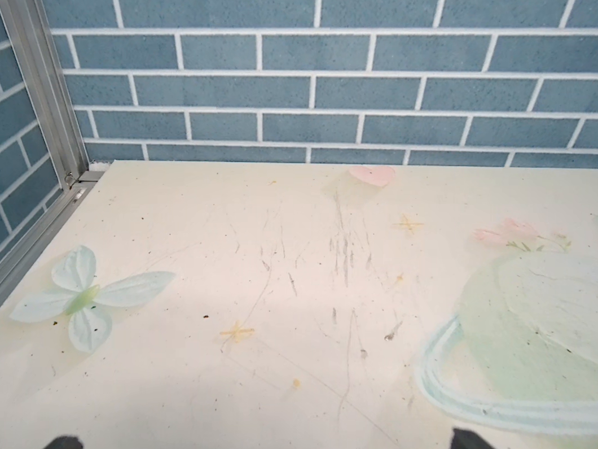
the spot at (328, 384) camera distance:
24.0 cm
distance between the spot at (328, 384) and the spot at (224, 94):
33.8 cm
distance from the spot at (340, 226) to the spot at (446, 248):
9.4 cm
viewer distance to the spot at (446, 248):
34.6 cm
